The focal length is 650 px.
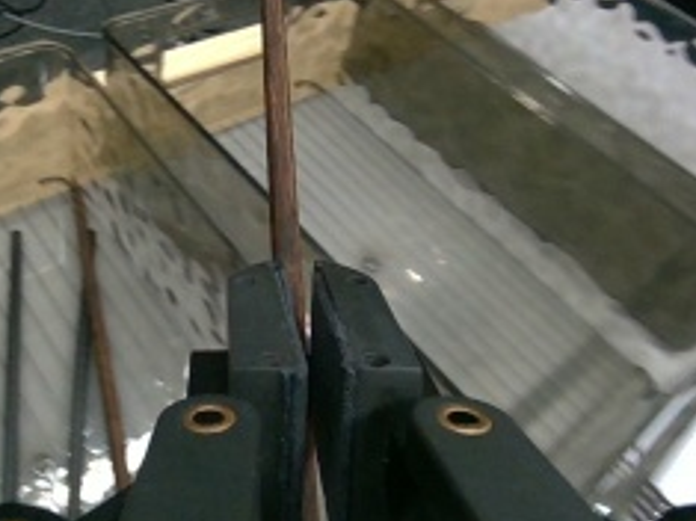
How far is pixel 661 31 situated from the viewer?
17.12 inches

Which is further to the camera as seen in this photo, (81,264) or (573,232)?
(573,232)

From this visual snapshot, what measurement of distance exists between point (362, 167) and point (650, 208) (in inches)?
5.50

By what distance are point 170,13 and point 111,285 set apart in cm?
12.6

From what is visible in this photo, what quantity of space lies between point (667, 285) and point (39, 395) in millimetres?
279

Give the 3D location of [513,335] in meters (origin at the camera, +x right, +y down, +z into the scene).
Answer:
(0.077, 0.036, 0.322)

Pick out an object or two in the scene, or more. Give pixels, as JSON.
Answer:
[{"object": "thin brown wooden chopstick", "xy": [279, 113]}]

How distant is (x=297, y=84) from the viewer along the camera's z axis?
0.391 metres

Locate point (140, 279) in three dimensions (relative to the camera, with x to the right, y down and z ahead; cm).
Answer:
(-9.1, 0.8, 27.3)

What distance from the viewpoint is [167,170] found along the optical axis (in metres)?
0.222

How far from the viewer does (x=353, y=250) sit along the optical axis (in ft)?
1.072

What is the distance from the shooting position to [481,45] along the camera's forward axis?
33.9cm

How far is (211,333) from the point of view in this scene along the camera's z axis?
24.5 centimetres

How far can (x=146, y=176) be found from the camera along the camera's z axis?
0.235m

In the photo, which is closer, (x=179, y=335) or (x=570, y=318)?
(x=179, y=335)

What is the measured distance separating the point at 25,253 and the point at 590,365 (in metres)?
0.267

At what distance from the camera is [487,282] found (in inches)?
13.35

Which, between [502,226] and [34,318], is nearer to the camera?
[34,318]
